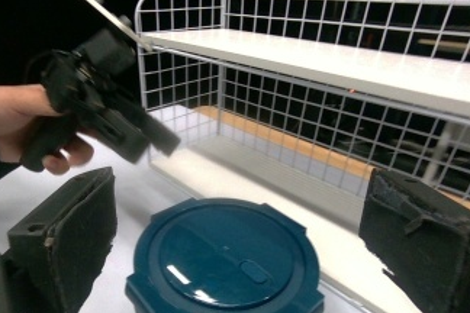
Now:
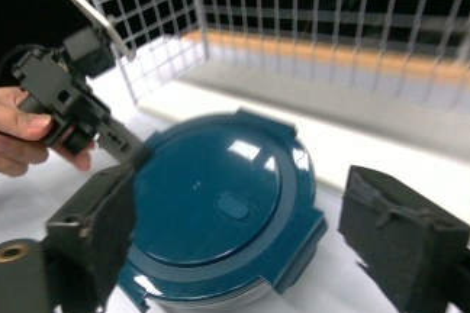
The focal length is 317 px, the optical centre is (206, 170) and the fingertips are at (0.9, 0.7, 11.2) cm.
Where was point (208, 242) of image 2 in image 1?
[229, 292]
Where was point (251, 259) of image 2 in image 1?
out of view
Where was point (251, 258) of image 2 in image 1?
out of view
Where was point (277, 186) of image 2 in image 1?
[290, 267]
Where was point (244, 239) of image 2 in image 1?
[260, 298]
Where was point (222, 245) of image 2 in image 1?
[241, 298]
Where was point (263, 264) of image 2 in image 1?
out of view
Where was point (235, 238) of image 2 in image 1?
[253, 295]
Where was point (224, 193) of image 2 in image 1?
[247, 260]
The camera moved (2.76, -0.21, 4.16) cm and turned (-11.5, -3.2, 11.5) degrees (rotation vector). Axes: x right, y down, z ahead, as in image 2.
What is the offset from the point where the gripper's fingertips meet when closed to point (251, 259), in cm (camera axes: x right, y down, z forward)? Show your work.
Same point in image 1: out of view, so can't triangulate
Depth ≈ 16.7 cm
Right of the camera = (x − centre x) × depth ÷ focal length = (251 − 206) × 16.7 ÷ 317 = 2.4 cm
Down from the camera = (y − centre y) × depth ÷ focal length = (259 − 170) × 16.7 ÷ 317 = 4.7 cm
Offset = (right, down, depth) − fingertips = (2.4, 4.7, 16.7) − (0.9, 0.7, 11.2) = (1.5, 4.0, 5.5) cm
Between the fingers? no
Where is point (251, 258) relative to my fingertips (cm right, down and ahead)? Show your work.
Same point in image 1: out of view, so can't triangulate
Depth ≈ 16.7 cm
Right of the camera = (x − centre x) × depth ÷ focal length = (251 − 206) × 16.7 ÷ 317 = 2.4 cm
Down from the camera = (y − centre y) × depth ÷ focal length = (258 − 170) × 16.7 ÷ 317 = 4.6 cm
Offset = (right, down, depth) − fingertips = (2.4, 4.6, 16.7) − (0.9, 0.7, 11.2) = (1.5, 3.9, 5.5) cm
Between the fingers? no
